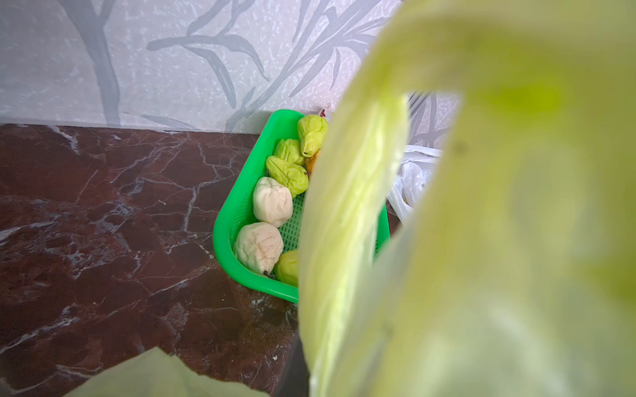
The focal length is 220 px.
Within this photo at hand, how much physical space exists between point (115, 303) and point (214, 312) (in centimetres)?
10.8

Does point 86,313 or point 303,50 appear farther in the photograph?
point 303,50

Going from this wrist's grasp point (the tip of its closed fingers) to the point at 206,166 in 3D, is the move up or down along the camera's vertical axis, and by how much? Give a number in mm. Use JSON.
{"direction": "up", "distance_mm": 105}

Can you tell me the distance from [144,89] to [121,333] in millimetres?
362

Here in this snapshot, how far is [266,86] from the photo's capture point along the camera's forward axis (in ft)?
1.64

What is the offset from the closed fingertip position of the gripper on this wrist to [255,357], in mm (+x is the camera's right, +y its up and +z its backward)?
(-79, -143, -192)

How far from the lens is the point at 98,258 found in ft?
0.90

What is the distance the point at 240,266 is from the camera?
25.0 cm

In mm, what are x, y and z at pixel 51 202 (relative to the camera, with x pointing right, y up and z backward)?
(-338, -7, -284)

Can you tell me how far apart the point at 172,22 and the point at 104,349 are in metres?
0.42

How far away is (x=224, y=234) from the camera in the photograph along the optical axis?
0.26 metres

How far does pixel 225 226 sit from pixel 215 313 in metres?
0.12

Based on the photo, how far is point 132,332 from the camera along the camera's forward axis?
0.25 m

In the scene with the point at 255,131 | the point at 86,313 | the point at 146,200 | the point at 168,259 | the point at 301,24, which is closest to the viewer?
the point at 86,313

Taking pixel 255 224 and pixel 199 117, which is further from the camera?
pixel 199 117

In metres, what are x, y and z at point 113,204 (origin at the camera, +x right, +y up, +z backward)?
(-0.288, -0.009, -0.315)

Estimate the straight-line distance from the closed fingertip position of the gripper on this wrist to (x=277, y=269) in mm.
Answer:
234

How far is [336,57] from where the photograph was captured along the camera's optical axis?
531 millimetres

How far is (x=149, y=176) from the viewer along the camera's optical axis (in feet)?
1.19

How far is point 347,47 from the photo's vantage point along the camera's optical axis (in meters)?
0.53

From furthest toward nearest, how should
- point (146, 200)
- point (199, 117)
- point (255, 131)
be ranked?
point (255, 131)
point (199, 117)
point (146, 200)

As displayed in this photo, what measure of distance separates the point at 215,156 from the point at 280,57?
0.24 metres

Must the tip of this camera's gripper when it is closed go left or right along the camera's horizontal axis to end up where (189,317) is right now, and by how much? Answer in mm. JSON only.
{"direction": "left", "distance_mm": 160}

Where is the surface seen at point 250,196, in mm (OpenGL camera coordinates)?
(-106, 1, -358)

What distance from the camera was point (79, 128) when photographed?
355 millimetres

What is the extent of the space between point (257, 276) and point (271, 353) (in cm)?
12.1

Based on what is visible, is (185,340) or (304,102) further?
(304,102)
